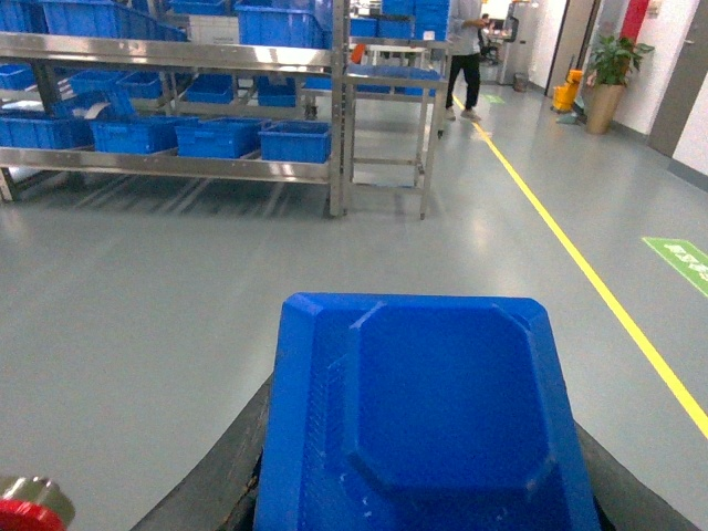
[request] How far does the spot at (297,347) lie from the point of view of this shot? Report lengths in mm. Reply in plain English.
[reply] The z-distance from the camera to the spot at (297,347) is 67 mm.
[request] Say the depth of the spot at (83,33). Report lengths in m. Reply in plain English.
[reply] The spot at (83,33) lies at roughly 2.028 m from the camera.
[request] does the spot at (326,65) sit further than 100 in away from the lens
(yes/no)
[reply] no
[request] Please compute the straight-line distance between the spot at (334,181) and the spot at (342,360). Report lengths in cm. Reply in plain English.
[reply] Measured in 3D, the distance from the spot at (334,181) to the spot at (342,360) is 248.1 cm.
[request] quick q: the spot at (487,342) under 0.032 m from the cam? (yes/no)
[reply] no
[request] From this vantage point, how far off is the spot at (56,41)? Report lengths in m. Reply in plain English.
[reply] The spot at (56,41) lies at roughly 2.022 m from the camera.
